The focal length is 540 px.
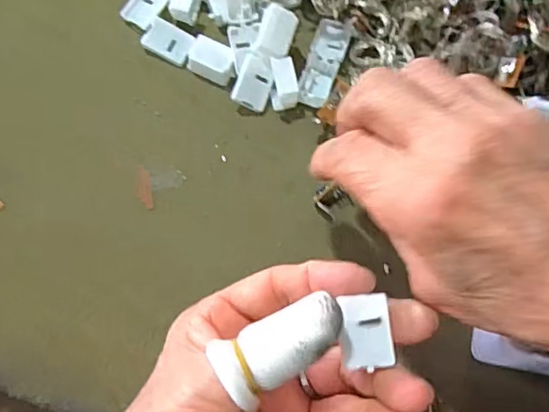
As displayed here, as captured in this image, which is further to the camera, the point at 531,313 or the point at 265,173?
the point at 265,173

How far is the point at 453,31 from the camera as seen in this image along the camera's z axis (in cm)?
30.4

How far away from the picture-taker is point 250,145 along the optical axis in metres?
0.301

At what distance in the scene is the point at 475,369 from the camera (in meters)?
0.278

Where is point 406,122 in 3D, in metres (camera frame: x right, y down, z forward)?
(0.048, -0.030, 0.199)

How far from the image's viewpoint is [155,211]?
0.286 meters

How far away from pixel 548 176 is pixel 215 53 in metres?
0.187

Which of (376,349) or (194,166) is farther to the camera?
(194,166)

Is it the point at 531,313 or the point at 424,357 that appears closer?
the point at 531,313

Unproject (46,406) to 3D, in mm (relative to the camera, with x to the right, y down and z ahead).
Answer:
(-112, 98, 254)

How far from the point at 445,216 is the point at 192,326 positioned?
0.108m

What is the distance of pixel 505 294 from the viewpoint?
0.181 metres

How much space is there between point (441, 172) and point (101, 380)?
0.189 meters

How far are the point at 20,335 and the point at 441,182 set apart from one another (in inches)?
8.25

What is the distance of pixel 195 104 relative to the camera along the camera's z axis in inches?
12.05

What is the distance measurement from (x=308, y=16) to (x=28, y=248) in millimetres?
208

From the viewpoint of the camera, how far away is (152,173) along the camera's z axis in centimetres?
29.1

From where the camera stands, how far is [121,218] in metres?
0.284

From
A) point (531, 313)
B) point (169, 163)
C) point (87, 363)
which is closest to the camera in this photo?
point (531, 313)

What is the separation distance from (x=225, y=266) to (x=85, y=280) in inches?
2.89

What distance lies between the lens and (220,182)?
29.3cm

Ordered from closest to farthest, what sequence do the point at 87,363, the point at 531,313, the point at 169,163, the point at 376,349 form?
the point at 531,313 < the point at 376,349 < the point at 87,363 < the point at 169,163

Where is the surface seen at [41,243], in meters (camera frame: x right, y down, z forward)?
(-0.122, 0.020, 0.275)
